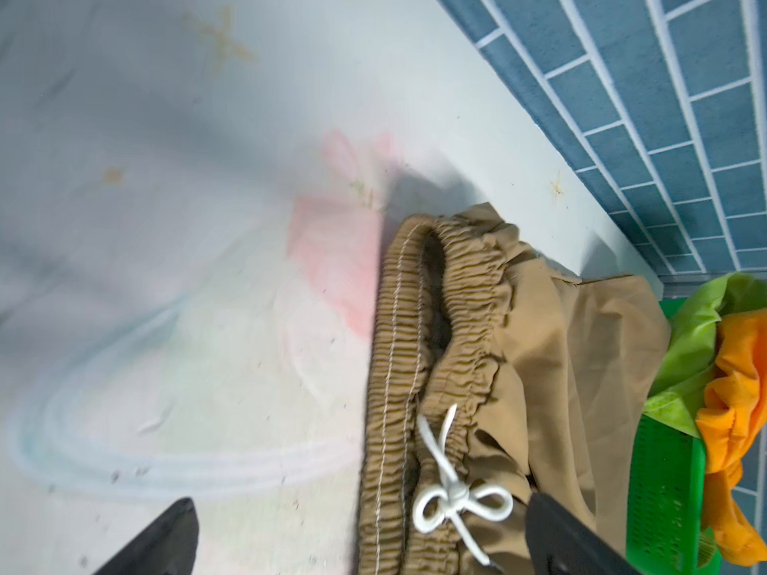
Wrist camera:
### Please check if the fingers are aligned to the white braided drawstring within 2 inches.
No

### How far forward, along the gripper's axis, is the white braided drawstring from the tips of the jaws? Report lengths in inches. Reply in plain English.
Roughly 2.5 inches.

